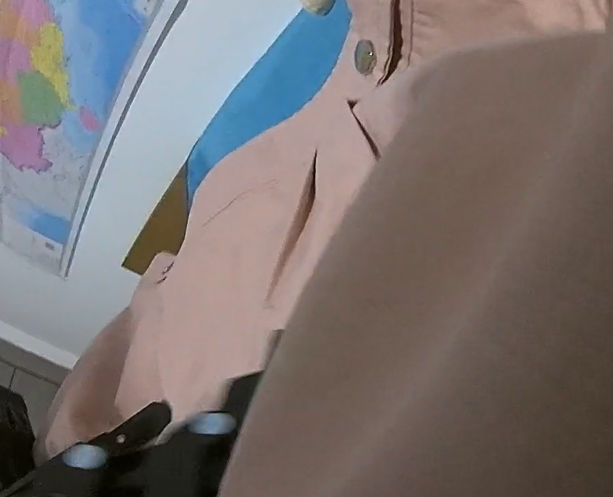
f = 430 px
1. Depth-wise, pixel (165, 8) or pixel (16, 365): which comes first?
I'd say pixel (165, 8).
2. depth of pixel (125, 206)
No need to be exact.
It's about 57 centimeters away.
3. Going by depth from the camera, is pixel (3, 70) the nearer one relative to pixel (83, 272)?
yes
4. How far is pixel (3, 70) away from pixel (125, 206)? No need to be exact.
Around 27 centimeters, point to point.
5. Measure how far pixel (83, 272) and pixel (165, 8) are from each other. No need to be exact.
Best guess: 61 centimeters.
